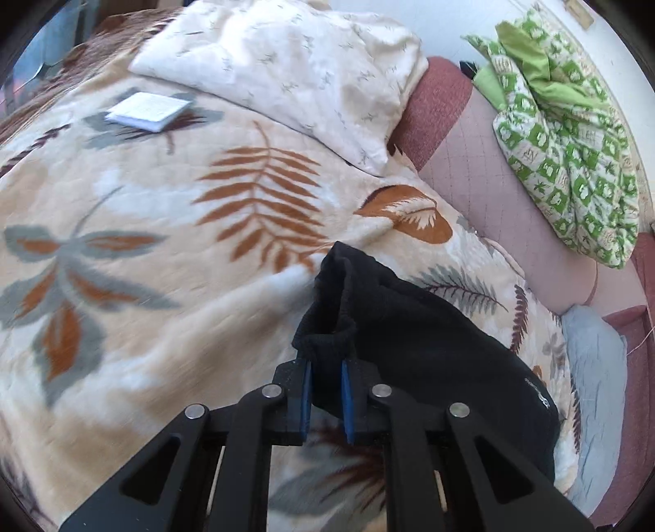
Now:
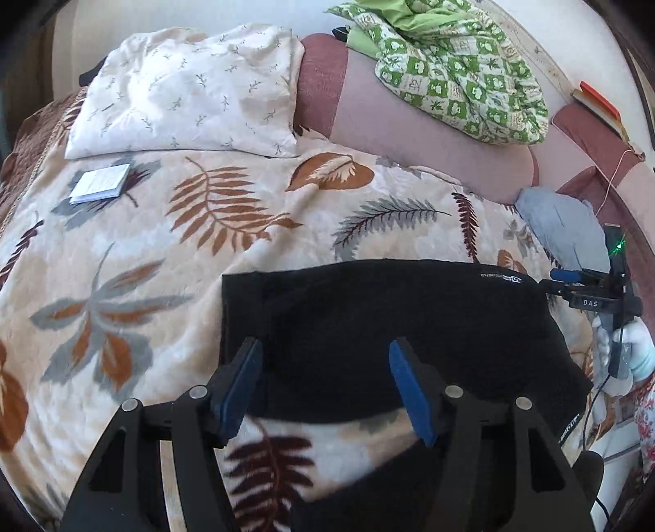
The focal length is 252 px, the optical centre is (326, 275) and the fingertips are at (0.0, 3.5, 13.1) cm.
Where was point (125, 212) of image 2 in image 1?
[153, 155]
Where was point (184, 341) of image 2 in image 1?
[145, 362]
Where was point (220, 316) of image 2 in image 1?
[201, 355]
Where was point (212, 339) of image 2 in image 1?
[181, 382]
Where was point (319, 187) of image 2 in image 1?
[393, 226]
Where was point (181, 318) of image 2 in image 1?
[155, 329]
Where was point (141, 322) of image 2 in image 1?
[105, 307]
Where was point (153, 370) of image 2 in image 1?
[95, 380]
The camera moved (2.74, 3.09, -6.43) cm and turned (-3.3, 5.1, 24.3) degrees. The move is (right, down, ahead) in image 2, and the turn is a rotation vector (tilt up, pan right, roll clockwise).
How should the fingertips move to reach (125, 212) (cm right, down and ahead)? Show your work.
Same point in image 1: (153, 155)
Lens distortion: too large to triangulate
Depth ≈ 21.2 cm
Right of the camera ≈ -22.8 cm
Down from the camera ≈ -7.1 cm
Offset = (right, down, depth) - fingertips = (-22.8, -7.1, 21.2) - (0.0, 3.5, 13.1) = (-22.8, -10.6, 8.1) cm
Between the fingers? no
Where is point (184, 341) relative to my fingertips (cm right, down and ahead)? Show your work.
Same point in image 1: (145, 362)
Lens distortion: too large to triangulate
Depth ≈ 16.1 cm
Right of the camera ≈ -10.6 cm
Down from the camera ≈ 4.9 cm
Offset = (right, down, depth) - fingertips = (-10.6, 4.9, 16.1) - (0.0, 3.5, 13.1) = (-10.6, 1.4, 3.0) cm
Between the fingers? no
